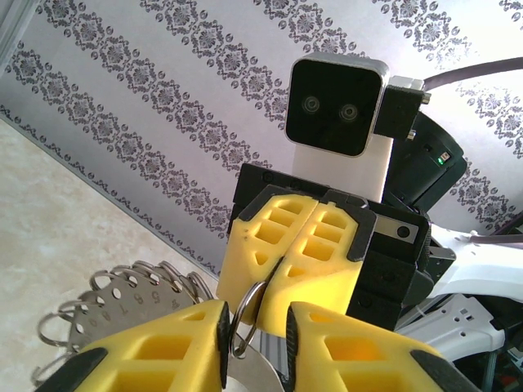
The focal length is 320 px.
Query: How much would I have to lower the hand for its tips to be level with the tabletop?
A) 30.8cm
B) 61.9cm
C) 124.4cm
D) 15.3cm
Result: A
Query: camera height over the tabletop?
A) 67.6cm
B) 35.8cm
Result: B
